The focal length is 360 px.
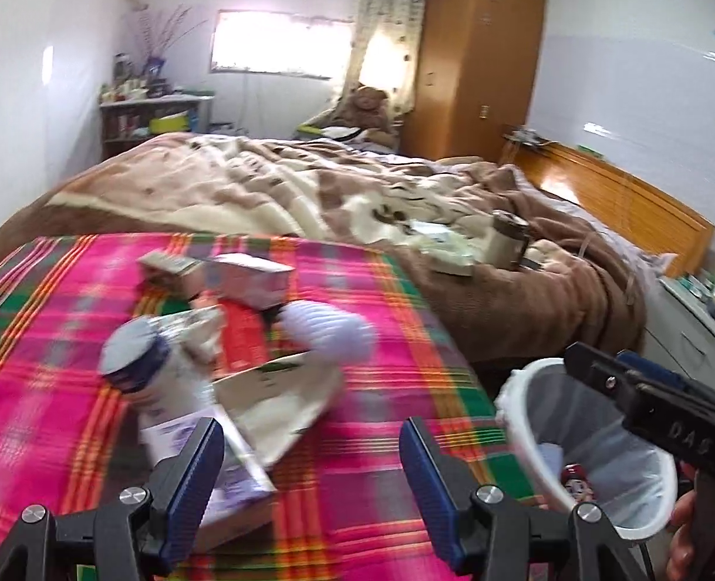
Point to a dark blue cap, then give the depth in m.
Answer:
(147, 370), 0.177 m

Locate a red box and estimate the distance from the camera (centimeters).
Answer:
[248, 338], 28.1 centimeters

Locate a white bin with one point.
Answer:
[529, 436]

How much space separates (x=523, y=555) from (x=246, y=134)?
111.20 inches

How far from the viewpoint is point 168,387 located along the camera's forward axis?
0.189 metres

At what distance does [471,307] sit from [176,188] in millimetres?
703

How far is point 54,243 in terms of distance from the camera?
37.5 centimetres

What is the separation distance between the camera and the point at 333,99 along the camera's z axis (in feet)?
7.760

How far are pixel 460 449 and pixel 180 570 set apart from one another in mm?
210

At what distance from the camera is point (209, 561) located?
139 mm

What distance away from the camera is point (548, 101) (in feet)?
5.896

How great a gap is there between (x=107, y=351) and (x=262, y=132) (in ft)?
8.732

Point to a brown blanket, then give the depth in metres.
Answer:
(319,188), 0.912 metres

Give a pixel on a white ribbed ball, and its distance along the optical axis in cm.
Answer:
[336,332], 23.0 cm

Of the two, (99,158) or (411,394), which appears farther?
(99,158)

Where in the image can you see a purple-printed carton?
(224, 482)

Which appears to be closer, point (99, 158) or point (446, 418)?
point (446, 418)

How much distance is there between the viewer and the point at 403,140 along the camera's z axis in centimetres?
261.8

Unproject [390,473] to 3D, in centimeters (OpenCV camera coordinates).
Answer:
(2.5, 12.1, 21.9)

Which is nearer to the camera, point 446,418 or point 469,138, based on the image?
point 446,418

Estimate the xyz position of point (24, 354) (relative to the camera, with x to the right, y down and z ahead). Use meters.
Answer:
(-0.292, 0.048, 0.214)

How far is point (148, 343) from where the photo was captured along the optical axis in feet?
0.584

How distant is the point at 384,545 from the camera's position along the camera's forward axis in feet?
0.559
